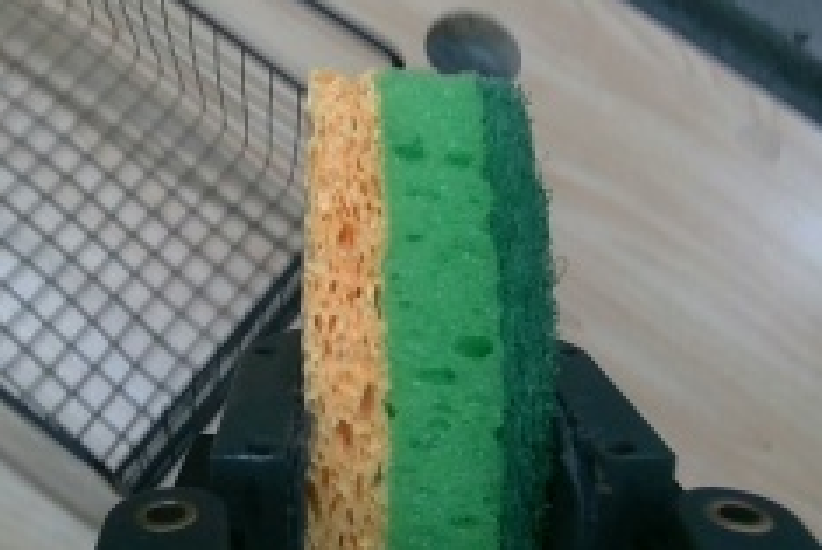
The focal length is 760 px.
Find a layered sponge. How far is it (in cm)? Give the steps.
Pixel: (424, 334)
Endpoints: (308, 409), (550, 411)
Span in the image = √((550 − 308)² + (411 − 409)²) = 242 px
Real span ≈ 2.5 cm
Depth = focal length × real span ÷ span in the image = 760 × 2.5 ÷ 242 = 7.9 cm
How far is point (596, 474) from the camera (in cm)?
7.4
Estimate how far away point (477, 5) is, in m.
0.387
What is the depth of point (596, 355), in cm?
33.2
